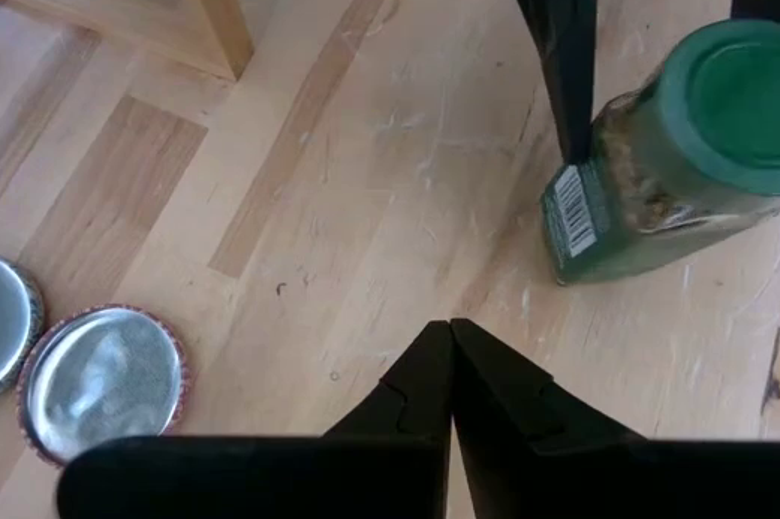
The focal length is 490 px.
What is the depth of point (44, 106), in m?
0.21
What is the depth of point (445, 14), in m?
0.24
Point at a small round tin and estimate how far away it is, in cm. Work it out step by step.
Position in the image: (101, 388)
Endpoints: (18, 404), (181, 353)
Size in the image = √((181 − 18)² + (404 − 353)²) = 171 px
True size ≈ 6.2 cm
Depth = focal length × true size ÷ size in the image = 490 × 6.2 ÷ 171 = 17.8 cm
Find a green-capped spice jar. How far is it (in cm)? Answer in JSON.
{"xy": [729, 136], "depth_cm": 10.7}
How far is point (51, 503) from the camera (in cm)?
17.5
